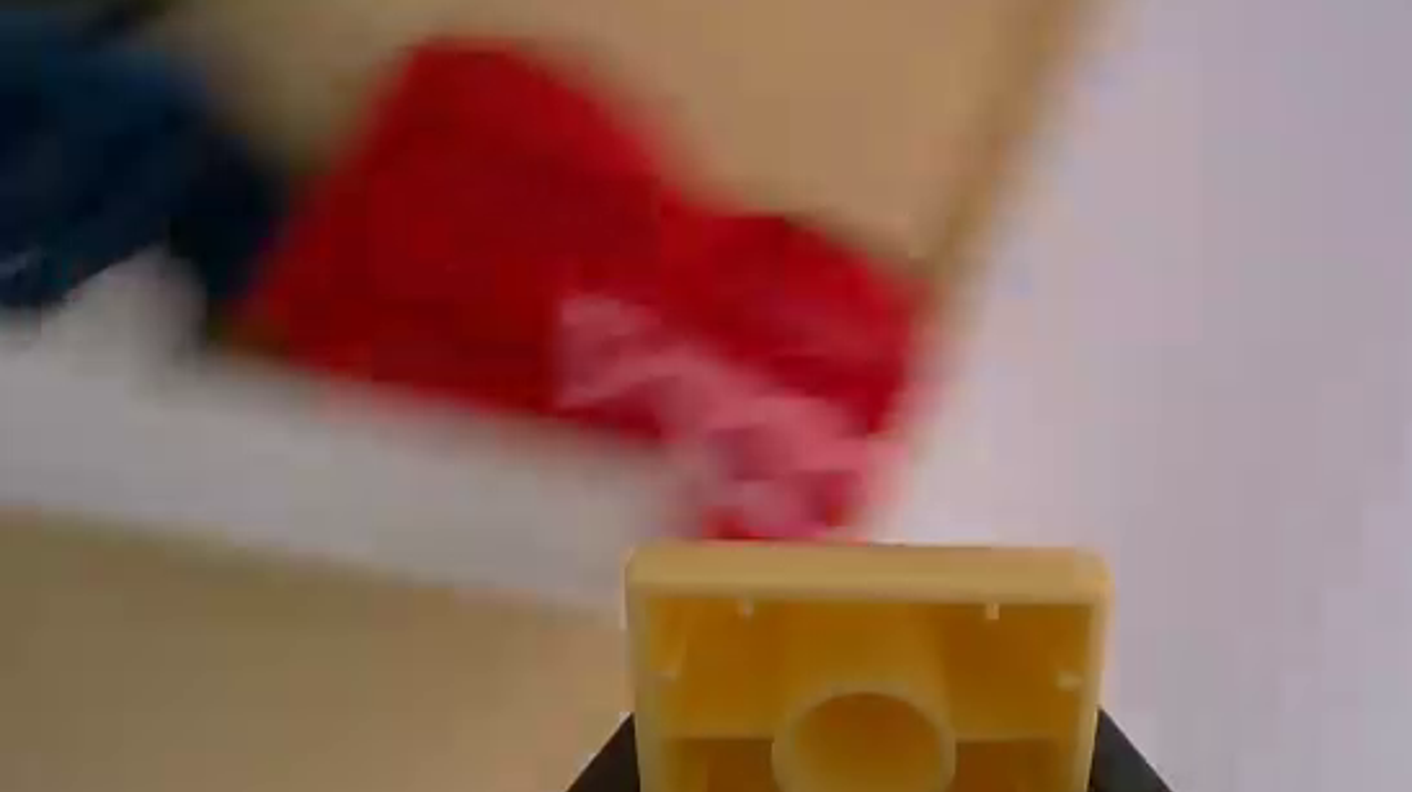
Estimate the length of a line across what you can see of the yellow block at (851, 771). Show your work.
True size ≈ 3.4 cm
Opposite edges: (638, 771), (1088, 771)
Apparent size = 1088 − 638 = 450 px
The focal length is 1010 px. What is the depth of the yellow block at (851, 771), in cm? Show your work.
Depth = focal length × true size ÷ apparent size = 1010 × 3.4 ÷ 450 = 7.6 cm
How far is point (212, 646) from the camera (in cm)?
15.3
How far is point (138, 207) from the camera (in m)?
0.13
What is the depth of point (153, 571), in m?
0.15
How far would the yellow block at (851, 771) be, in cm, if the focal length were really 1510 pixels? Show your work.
Depth = focal length × true size ÷ apparent size = 1510 × 3.4 ÷ 450 = 11.4 cm
